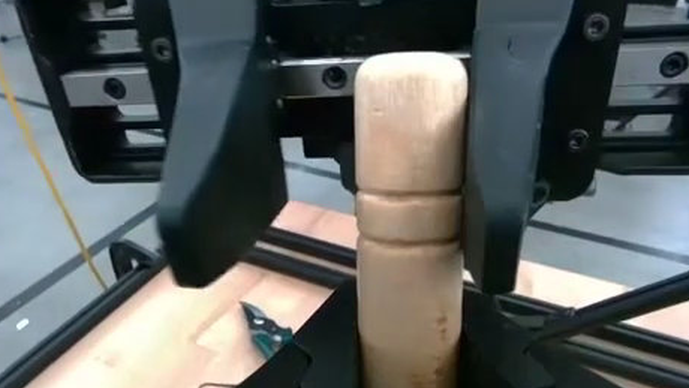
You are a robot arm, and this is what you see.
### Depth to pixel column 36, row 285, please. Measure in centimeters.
Maybe 196.7 centimeters.

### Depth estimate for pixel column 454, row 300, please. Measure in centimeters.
8.0 centimeters from the camera.

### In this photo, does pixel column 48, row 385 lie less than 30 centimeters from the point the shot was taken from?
No.

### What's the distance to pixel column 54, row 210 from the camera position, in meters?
Somewhere near 2.481 meters.

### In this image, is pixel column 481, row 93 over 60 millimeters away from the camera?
Yes.

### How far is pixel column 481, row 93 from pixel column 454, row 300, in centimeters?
Approximately 3.4 centimeters.

